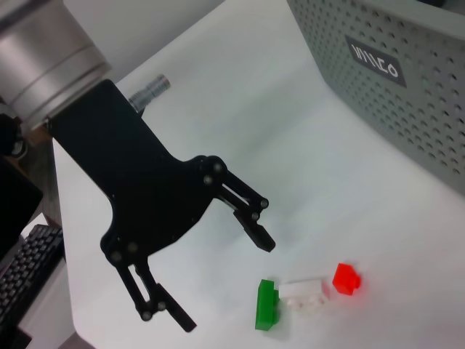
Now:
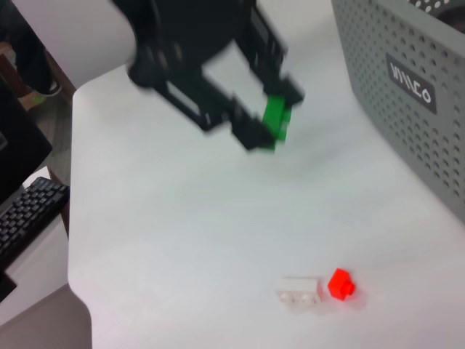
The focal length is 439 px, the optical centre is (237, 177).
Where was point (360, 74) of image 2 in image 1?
[327, 62]
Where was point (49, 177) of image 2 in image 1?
[46, 223]
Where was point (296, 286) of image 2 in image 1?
[300, 290]
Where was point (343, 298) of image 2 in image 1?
[350, 292]
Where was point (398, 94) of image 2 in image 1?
[366, 74]
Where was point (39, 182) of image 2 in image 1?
[37, 229]
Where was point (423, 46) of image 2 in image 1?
[378, 20]
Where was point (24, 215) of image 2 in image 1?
[27, 266]
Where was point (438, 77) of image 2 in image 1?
[399, 49]
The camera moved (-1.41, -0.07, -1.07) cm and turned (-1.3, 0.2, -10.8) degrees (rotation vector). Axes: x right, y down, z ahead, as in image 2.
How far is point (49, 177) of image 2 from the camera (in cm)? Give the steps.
Match in image 1: (46, 223)
Lens distortion: small
Without the rotation = (46, 223) rotated by (1.3, -0.2, 10.8) degrees = (40, 176)
Parallax in x = 40 - 49 = -9 px, too small to triangulate
Estimated depth: about 93.0 cm
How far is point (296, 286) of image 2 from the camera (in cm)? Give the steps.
Match in image 1: (300, 290)
Lens distortion: small
Without the rotation = (300, 290) rotated by (1.3, -0.2, 10.8) degrees = (277, 289)
Parallax in x = 277 - 296 = -19 px
Pixels from centre = 277 - 237 = 40 px
Depth = (focal length * move right - pixels from centre * move ahead) / parallax = (439 * (-1.41) - 40 * (-1.07)) / (-19) = (-618.99 - (-42.8)) / (-19) = -576.19 / (-19) = 30.3 cm
